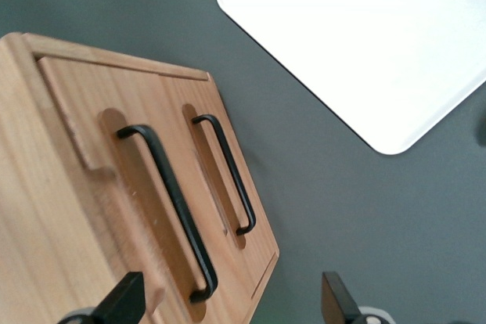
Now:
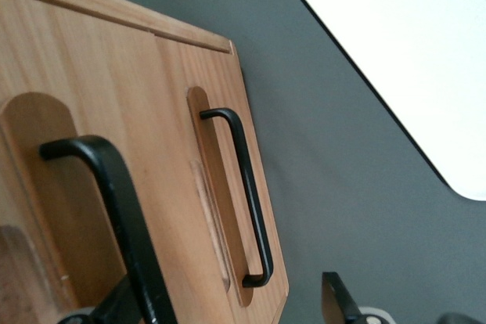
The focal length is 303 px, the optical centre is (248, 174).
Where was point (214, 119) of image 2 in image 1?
[201, 123]
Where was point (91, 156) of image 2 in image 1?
[144, 132]
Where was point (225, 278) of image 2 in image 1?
[223, 228]
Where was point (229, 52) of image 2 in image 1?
[207, 80]
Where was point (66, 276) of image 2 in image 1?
[135, 192]
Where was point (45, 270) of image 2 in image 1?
[125, 189]
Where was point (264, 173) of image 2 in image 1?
[245, 163]
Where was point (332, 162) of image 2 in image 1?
[292, 146]
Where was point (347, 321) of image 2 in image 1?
on the gripper
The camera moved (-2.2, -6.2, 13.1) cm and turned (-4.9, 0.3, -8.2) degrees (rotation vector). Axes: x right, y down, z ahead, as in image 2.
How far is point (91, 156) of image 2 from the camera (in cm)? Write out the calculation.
In image 1: (144, 132)
Lens distortion: small
With the camera's turn undone = (144, 132) rotated by (4.9, -0.3, 8.2) degrees = (149, 90)
Disparity in y = 90 - 156 = -66 px
Pixels from centre = 90 - 174 = -84 px
Depth = (focal length * move down - pixels from centre * move ahead) / disparity = (303 * (-6.2) - (-84) * 13.1) / (-66) = (-1878.6 - (-1100.4)) / (-66) = -778.2 / (-66) = 11.8 cm
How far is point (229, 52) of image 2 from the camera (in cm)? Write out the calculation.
In image 1: (207, 80)
Lens distortion: small
With the camera's turn undone = (207, 80) rotated by (4.9, -0.3, 8.2) degrees = (220, 46)
Disparity in x = 220 - 229 = -9 px, too small to triangulate
Estimated depth: about 35.3 cm
